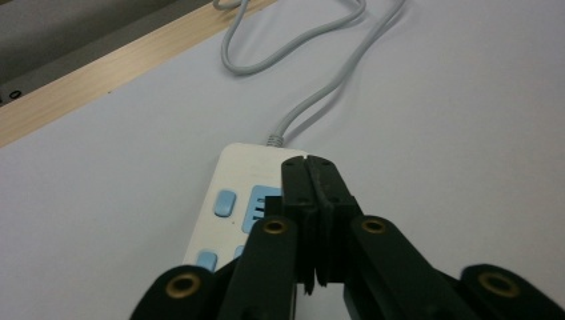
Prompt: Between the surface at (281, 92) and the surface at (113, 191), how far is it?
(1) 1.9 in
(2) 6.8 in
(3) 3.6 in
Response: (2)

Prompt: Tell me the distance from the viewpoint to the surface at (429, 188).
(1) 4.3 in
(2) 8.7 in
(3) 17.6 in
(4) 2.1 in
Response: (2)

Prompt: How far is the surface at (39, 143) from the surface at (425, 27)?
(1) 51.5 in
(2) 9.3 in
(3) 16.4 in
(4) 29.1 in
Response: (3)

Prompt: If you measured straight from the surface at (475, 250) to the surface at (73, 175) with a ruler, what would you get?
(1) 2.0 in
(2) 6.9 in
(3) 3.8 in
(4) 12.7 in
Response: (4)

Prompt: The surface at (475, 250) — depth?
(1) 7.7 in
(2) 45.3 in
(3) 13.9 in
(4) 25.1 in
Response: (1)

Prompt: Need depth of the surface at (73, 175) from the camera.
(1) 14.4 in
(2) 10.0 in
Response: (2)

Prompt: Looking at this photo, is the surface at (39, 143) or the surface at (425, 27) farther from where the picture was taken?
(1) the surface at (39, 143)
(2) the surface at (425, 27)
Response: (2)

